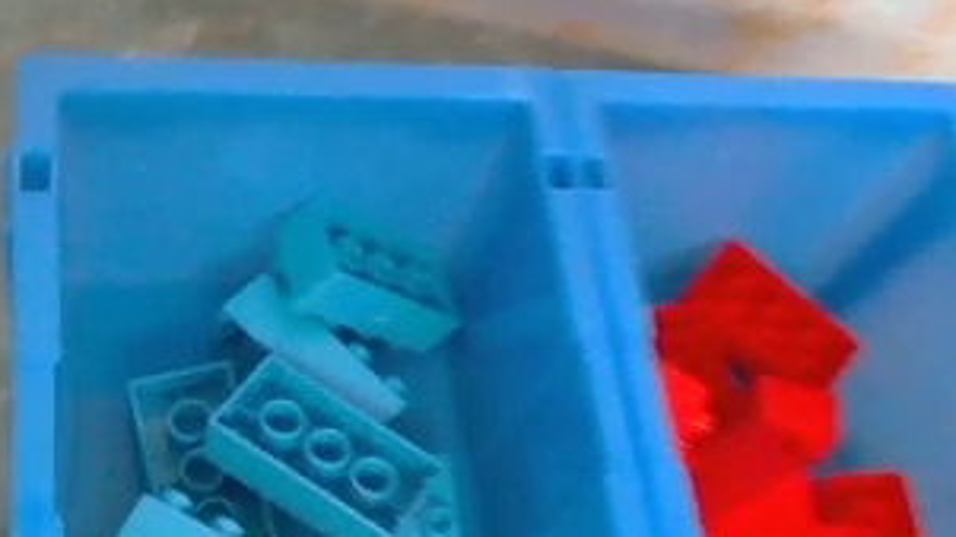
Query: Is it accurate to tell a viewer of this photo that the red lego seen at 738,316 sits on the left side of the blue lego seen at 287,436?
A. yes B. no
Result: B
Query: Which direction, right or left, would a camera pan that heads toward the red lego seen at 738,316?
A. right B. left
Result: A
